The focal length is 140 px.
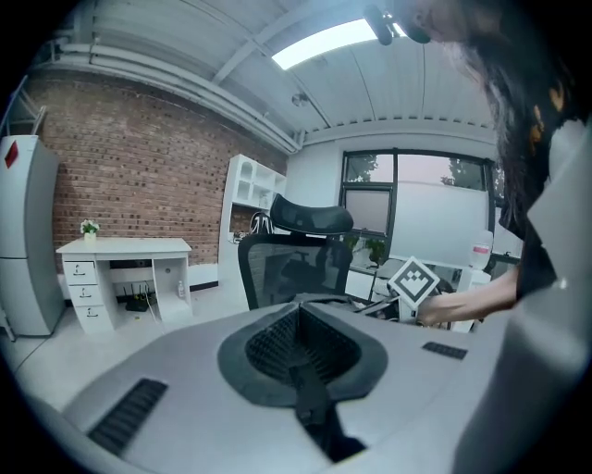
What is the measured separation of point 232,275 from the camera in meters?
1.637

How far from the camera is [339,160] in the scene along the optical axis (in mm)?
2211

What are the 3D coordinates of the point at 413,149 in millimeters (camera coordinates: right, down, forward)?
(1909, -1407, 1654)

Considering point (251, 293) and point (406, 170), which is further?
point (406, 170)

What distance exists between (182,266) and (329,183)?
232.3 cm

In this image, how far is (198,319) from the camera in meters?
1.120

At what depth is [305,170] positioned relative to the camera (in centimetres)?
246.6

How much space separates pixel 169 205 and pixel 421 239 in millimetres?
3388

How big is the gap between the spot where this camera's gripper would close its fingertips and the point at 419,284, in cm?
20.5

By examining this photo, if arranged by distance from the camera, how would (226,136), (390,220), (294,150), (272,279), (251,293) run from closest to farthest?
1. (251,293)
2. (272,279)
3. (226,136)
4. (390,220)
5. (294,150)

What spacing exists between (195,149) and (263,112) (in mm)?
1279

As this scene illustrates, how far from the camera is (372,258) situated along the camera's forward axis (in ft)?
6.957

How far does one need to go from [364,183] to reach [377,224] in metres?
0.717

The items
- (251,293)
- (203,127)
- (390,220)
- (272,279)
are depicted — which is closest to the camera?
(251,293)

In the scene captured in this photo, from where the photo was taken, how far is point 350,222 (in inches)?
22.36

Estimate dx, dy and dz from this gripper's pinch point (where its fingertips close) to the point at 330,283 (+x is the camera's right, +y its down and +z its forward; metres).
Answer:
(0.151, 0.171, 0.512)

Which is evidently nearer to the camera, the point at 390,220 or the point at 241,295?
the point at 241,295

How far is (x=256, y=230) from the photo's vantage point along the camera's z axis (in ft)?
5.719

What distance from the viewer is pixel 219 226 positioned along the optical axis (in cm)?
182.5

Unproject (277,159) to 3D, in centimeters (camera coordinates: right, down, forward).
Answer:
(-37.8, -147.5, 249.4)

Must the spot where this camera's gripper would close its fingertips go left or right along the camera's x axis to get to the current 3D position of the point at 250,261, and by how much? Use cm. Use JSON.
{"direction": "left", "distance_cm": 17.7}

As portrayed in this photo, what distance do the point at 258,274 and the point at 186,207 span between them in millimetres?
1579

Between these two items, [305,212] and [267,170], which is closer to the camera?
[305,212]

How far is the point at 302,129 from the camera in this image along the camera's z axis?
7.282ft

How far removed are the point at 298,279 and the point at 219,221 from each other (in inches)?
66.79

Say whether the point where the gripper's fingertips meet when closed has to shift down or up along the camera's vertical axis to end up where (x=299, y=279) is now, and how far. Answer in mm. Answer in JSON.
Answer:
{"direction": "down", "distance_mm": 130}

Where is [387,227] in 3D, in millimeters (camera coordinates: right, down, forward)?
(1426, -135, 1977)
